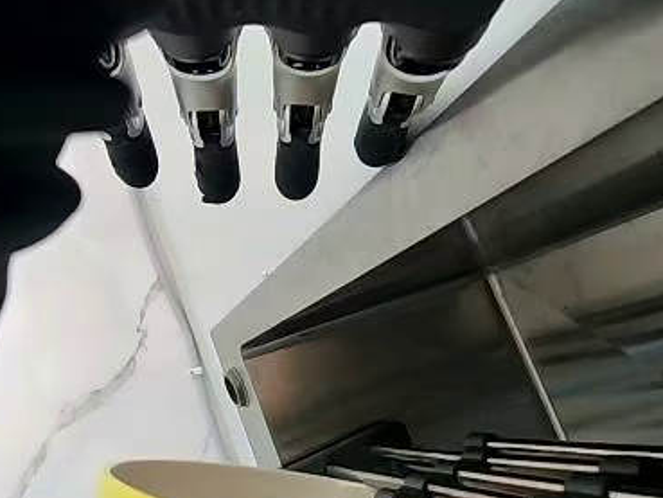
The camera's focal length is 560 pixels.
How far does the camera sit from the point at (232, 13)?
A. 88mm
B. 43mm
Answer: A.
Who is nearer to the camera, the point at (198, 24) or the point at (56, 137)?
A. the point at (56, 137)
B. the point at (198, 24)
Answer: A.
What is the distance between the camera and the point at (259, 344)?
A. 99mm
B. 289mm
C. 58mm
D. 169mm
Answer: B.
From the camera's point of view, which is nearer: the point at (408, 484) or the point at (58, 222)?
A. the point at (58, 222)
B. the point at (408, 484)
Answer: A.
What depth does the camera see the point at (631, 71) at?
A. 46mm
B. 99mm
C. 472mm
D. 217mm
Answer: B.
